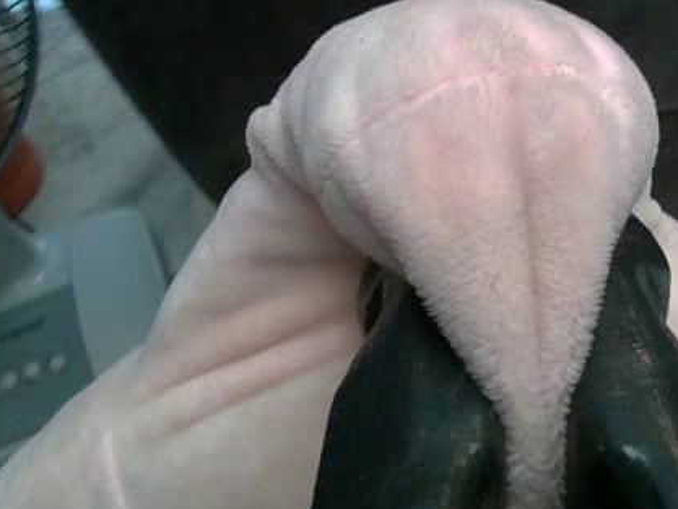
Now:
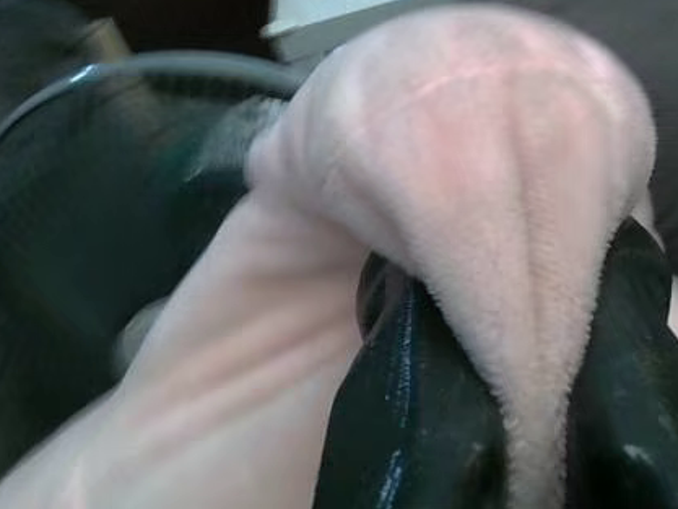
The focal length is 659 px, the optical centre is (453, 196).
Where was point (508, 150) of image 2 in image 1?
moved
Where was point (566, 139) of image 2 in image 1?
moved
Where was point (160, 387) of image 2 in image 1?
moved
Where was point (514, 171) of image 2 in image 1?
moved
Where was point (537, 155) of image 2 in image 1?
moved
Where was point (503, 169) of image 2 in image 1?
moved
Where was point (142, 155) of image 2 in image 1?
out of view
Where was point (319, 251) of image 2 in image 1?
moved
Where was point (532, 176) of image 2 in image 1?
moved
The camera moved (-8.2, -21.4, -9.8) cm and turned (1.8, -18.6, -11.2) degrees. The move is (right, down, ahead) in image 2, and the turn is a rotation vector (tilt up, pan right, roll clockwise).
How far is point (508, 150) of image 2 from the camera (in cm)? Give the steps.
Match in image 1: it moved, so can't triangulate
Depth ≈ 6.6 cm
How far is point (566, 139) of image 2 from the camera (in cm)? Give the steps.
Match in image 1: it moved, so can't triangulate
Depth ≈ 6.8 cm
